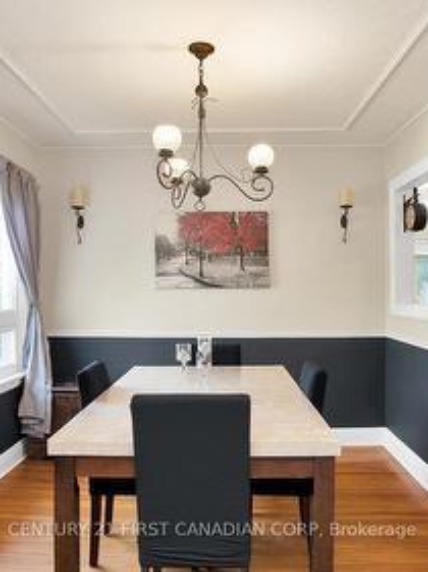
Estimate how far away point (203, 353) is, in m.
3.141
